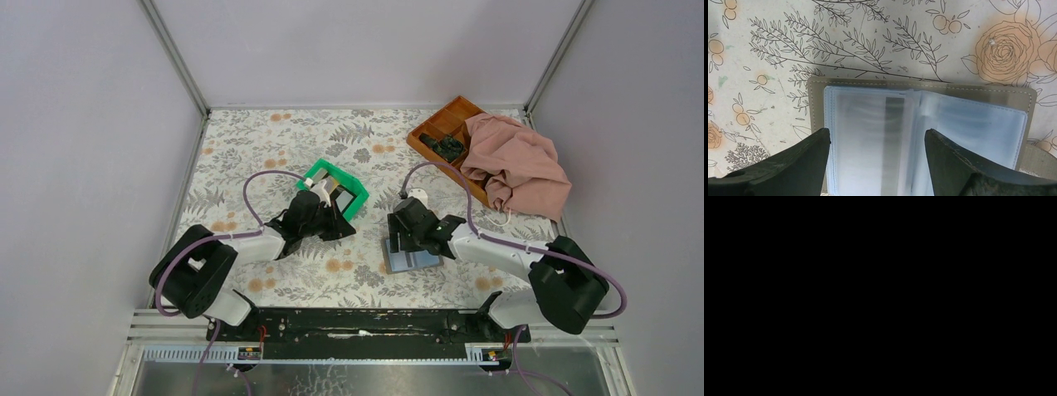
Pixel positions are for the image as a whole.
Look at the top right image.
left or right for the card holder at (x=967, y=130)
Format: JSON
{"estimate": "right"}
